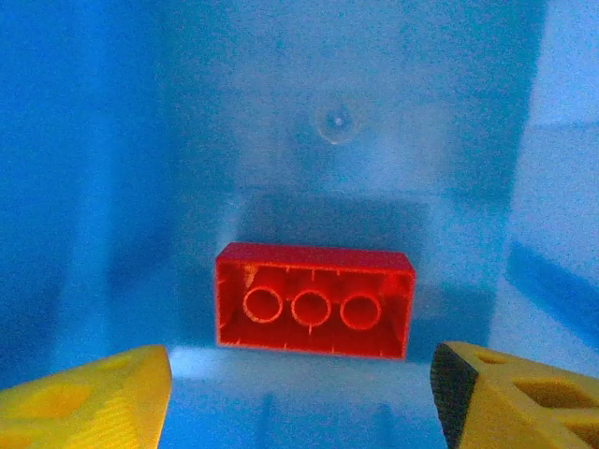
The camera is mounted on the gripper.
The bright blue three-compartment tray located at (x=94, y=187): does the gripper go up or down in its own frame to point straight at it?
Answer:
up
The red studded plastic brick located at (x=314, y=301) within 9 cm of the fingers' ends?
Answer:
yes
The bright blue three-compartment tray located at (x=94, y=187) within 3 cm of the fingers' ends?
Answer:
no
